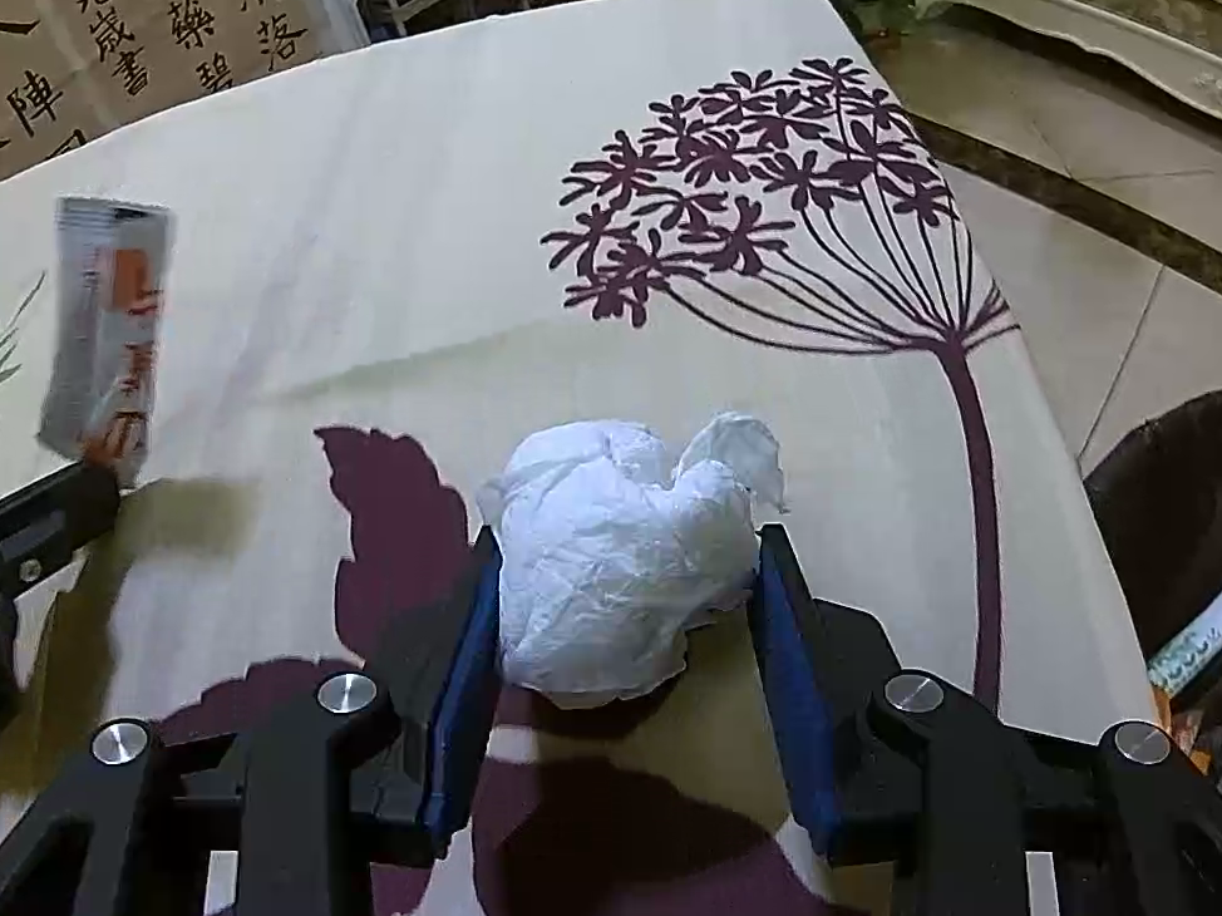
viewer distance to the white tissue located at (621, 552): 9.7 cm.
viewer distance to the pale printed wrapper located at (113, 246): 14.4 cm.
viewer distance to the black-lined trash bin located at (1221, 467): 23.0 cm.
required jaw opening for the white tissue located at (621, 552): 3.5 cm.
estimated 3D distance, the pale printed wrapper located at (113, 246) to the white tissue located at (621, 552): 13.4 cm.
